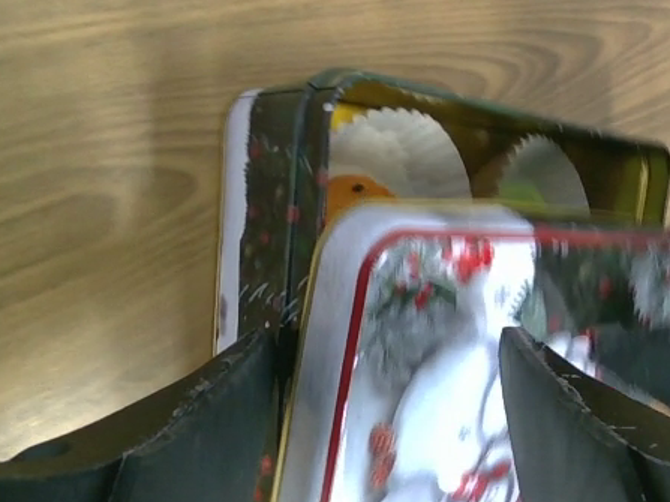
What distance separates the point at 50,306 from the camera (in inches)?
6.36

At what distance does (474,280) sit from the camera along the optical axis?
14.6 cm

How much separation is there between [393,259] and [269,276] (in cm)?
4.1

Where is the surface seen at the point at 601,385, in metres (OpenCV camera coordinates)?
(0.045, 0.023, 0.095)

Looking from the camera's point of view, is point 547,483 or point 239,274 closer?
point 547,483

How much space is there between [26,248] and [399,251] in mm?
96

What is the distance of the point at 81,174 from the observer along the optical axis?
0.161 m

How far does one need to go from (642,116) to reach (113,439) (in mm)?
321

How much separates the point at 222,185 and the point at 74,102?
43mm

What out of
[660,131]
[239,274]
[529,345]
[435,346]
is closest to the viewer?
[529,345]

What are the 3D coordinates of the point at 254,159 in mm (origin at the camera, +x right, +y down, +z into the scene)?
(-21, -25, 161)

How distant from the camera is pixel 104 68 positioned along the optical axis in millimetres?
160

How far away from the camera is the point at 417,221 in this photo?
0.134m

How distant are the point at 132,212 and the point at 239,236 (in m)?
0.030

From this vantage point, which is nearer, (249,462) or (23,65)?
(249,462)

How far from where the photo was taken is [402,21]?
0.212 meters

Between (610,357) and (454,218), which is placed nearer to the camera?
(454,218)

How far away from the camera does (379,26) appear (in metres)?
0.207

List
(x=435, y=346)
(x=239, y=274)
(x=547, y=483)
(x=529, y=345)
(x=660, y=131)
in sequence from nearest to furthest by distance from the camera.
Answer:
(x=547, y=483) → (x=529, y=345) → (x=435, y=346) → (x=239, y=274) → (x=660, y=131)

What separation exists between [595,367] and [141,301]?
5.74 inches

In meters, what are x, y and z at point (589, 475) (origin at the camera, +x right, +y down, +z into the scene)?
(0.036, 0.032, 0.079)

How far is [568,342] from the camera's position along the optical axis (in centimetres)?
17.5

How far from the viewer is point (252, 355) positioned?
5.09 inches
